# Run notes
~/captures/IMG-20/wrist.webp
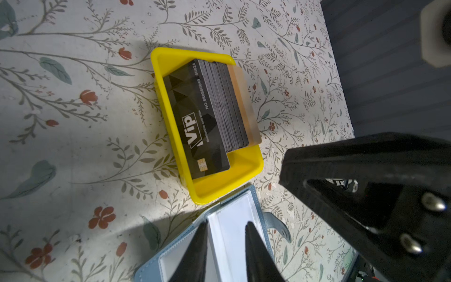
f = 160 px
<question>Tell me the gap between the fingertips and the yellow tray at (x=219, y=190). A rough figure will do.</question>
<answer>Roughly 5 cm.</answer>
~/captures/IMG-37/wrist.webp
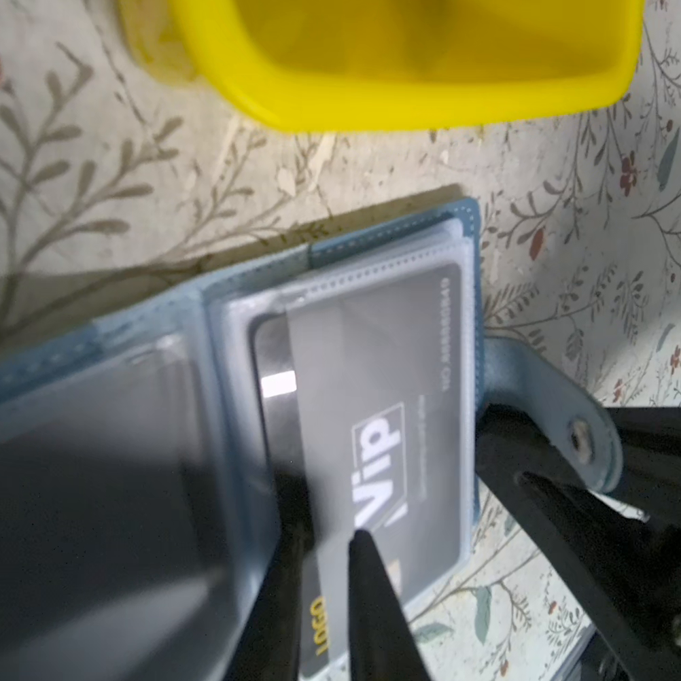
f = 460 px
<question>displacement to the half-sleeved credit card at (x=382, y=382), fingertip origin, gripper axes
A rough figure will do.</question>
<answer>Right: 1 cm / up: 3 cm / forward: 2 cm.</answer>
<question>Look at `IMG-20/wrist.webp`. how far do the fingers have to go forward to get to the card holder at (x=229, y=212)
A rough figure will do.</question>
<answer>Roughly 7 cm.</answer>
